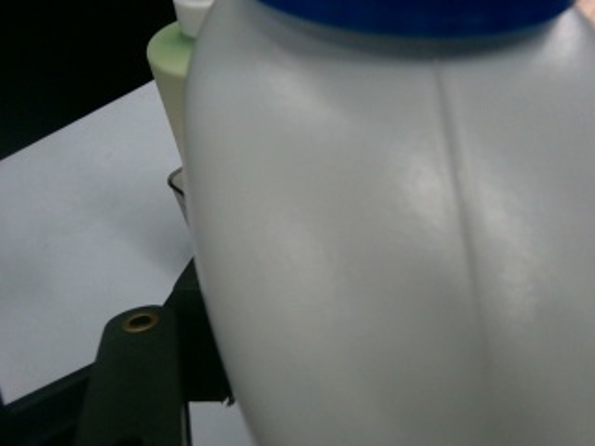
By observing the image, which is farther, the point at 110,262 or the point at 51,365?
the point at 110,262

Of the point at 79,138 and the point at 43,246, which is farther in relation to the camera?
the point at 79,138

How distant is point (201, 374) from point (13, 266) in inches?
14.69

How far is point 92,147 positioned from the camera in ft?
1.557

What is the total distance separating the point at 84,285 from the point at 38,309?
3.8cm

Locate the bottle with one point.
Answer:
[428,231]

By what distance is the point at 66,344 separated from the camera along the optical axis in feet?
1.053

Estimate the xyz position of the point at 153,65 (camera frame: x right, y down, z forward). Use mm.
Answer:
(-81, -88, 231)

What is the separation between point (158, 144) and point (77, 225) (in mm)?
130

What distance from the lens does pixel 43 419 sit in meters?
0.071

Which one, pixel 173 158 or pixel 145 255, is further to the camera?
pixel 173 158

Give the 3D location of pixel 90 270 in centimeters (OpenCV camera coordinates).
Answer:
(-18.2, 4.2, 36.5)

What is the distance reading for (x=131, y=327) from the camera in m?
0.078

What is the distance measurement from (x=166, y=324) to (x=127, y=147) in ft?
1.451

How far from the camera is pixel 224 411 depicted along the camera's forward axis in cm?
28.2

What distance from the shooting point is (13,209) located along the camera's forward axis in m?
0.418

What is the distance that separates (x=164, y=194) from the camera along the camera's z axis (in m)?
0.421

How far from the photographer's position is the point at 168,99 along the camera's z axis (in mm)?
243
